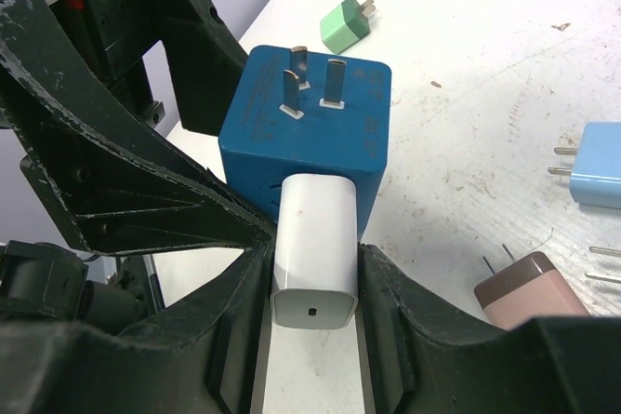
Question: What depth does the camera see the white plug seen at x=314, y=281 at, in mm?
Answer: ~118 mm.

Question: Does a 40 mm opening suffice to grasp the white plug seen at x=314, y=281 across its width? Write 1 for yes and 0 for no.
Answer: 1

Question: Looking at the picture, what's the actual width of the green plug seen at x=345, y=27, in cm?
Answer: ~4.0 cm.

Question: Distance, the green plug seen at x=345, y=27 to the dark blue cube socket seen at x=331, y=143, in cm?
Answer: ~30.5 cm.

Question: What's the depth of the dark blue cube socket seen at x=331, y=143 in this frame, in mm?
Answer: ~142 mm.

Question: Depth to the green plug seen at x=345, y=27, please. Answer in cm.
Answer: ~40.4 cm.

